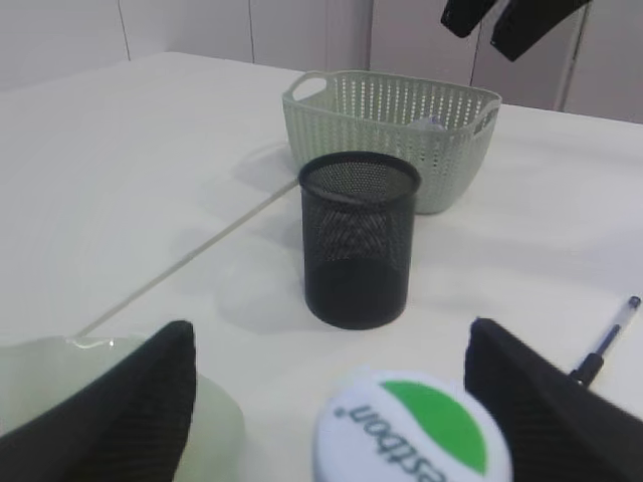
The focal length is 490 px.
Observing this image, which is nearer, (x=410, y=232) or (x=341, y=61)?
(x=410, y=232)

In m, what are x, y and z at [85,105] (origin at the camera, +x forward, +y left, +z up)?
(0.792, 0.376, 0.190)

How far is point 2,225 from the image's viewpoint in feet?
1.583

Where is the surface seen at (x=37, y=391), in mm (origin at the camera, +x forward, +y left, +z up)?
(264, 151, -88)

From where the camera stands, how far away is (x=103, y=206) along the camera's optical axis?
51.3 centimetres

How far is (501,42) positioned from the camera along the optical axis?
30.1 cm

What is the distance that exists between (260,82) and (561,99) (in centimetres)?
122.8

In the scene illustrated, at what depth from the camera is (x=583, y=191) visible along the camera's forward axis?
1.741ft

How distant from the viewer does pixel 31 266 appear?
425 millimetres

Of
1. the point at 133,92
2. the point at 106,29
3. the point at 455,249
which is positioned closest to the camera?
the point at 455,249

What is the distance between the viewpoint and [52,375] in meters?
0.265

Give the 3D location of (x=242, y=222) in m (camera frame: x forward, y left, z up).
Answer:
(0.485, 0.078, 0.003)

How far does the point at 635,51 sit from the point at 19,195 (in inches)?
65.53

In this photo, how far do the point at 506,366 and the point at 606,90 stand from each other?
179.1cm

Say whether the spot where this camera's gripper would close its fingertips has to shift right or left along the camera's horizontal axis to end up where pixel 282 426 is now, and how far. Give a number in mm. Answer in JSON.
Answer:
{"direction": "left", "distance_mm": 25}

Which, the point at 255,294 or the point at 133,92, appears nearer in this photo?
the point at 255,294

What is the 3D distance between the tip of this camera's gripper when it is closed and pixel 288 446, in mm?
183

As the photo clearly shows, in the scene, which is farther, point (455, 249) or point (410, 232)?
point (455, 249)

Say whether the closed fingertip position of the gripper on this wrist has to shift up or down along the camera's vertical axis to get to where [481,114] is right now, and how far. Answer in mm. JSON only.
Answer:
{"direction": "up", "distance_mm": 130}

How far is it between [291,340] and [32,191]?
0.372m

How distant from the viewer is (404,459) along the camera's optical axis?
7.7 cm

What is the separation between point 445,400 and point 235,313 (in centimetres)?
29.8

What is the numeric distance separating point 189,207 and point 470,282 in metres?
0.287

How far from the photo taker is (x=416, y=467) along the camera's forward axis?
7.6 cm

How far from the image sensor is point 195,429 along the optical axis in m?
0.242

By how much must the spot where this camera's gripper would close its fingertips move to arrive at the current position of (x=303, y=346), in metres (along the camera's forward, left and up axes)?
(0.221, 0.015, -0.052)

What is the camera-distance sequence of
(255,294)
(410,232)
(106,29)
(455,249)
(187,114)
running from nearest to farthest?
(410,232) < (255,294) < (455,249) < (187,114) < (106,29)
